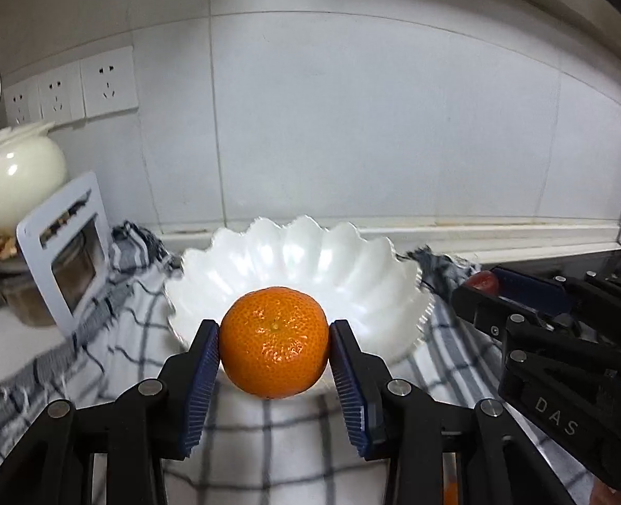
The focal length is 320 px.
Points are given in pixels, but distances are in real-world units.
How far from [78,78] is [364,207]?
476mm

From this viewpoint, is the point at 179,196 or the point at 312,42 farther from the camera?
the point at 179,196

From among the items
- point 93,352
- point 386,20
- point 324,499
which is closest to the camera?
point 324,499

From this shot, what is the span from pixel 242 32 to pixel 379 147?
24.7 centimetres

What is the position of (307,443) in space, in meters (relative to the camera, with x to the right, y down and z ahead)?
(0.002, 0.169, 0.248)

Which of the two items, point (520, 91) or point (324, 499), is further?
point (520, 91)

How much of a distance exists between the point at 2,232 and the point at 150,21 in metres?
0.337

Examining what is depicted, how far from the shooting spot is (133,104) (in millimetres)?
353

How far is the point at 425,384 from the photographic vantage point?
294 mm

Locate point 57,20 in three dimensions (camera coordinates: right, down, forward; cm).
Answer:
(-34.9, -33.8, 25.4)

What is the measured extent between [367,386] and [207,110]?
0.405m

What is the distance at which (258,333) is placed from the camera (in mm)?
102

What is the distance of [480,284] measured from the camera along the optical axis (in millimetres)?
158

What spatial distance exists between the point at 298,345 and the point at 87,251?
427mm

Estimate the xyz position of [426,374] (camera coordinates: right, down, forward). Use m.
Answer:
(0.129, 0.131, 0.314)

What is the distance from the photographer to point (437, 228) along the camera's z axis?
0.514m

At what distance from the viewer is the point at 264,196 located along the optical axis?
0.460 meters

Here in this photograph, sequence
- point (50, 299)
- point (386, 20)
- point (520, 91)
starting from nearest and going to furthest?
1. point (50, 299)
2. point (386, 20)
3. point (520, 91)

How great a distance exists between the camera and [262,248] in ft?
1.442

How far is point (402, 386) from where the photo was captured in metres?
0.077

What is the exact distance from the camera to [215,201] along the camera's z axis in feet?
1.483

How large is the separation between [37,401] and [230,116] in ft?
1.415

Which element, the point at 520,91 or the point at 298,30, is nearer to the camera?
the point at 298,30
